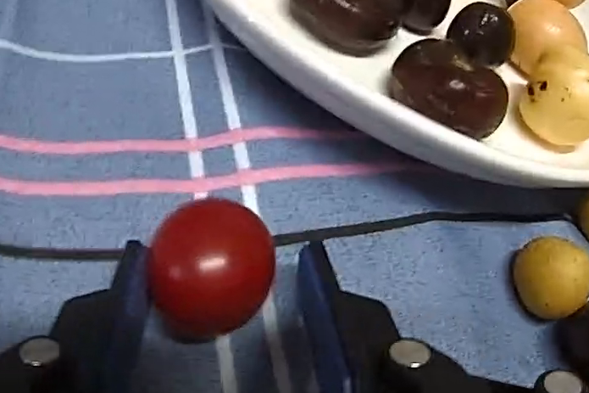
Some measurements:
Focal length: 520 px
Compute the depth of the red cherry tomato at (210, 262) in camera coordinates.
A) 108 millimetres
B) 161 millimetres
A)
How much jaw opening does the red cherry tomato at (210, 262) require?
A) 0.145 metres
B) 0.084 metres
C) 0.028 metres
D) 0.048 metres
C)
